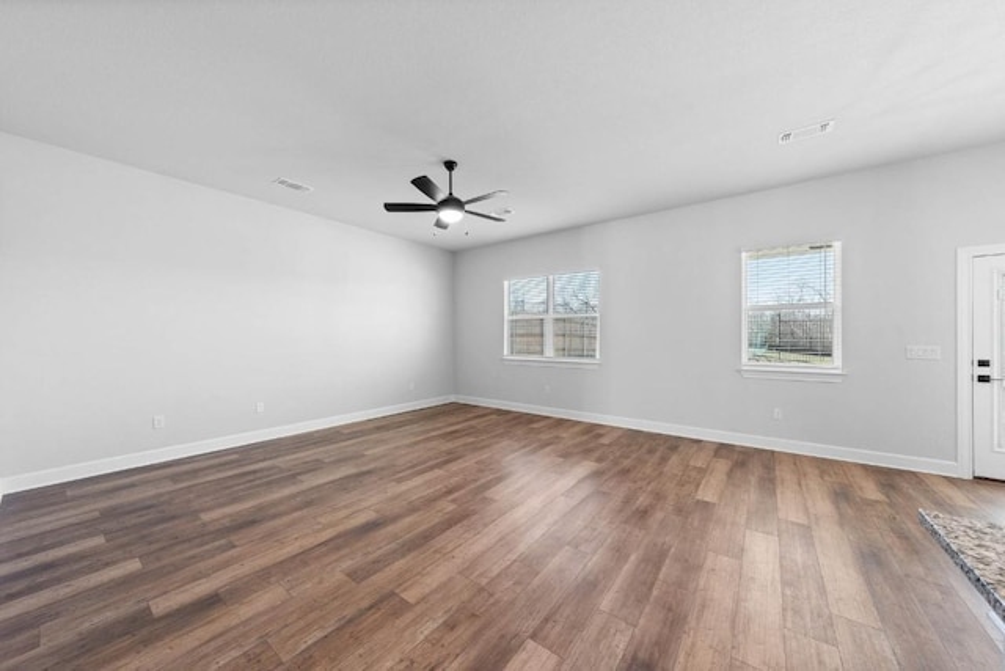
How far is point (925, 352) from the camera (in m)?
3.590
